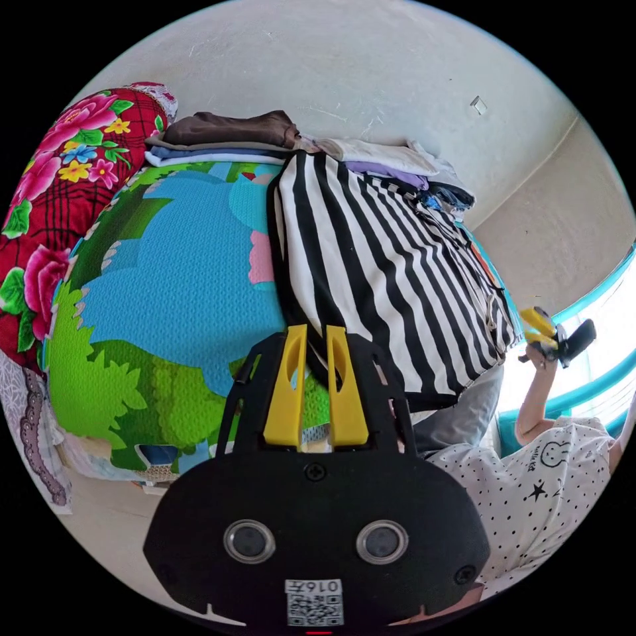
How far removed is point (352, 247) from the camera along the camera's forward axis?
1.204ft

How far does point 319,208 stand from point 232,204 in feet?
0.661

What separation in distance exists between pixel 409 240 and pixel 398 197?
34.0 cm

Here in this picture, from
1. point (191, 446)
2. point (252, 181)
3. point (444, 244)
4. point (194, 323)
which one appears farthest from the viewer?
point (444, 244)

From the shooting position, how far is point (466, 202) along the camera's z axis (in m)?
0.793

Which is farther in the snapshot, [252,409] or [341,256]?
[341,256]

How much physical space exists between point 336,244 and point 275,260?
5.31 inches

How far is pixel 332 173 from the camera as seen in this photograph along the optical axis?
1.662 ft

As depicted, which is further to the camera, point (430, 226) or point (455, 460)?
point (430, 226)

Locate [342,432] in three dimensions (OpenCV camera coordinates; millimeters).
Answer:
(8, 40, 62)

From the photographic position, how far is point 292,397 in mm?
75

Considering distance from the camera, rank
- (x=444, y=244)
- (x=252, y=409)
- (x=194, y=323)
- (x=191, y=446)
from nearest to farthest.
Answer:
(x=252, y=409) < (x=191, y=446) < (x=194, y=323) < (x=444, y=244)

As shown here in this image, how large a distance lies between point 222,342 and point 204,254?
14.9 centimetres

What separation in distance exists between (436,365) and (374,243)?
0.996 feet

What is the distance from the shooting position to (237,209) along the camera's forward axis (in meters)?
0.315

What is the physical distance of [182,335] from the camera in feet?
0.633

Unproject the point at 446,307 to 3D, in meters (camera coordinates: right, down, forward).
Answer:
(0.314, -0.043, 0.405)

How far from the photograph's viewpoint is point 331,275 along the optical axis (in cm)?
31.1

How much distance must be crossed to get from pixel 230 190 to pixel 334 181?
1.101ft

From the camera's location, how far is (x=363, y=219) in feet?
1.464

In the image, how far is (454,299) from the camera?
439 mm

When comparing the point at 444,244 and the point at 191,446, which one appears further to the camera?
the point at 444,244

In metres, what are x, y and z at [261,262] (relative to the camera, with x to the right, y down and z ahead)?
(-0.097, -0.101, 0.281)
